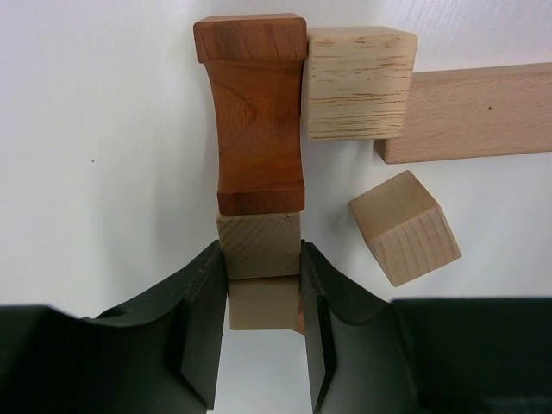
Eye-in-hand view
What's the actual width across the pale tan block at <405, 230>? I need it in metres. The physical width of the pale tan block at <405, 230> comes out to 0.029 metres.
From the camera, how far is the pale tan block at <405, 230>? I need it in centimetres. In camera coordinates, the pale tan block at <405, 230> has a depth of 12.5 centimetres.
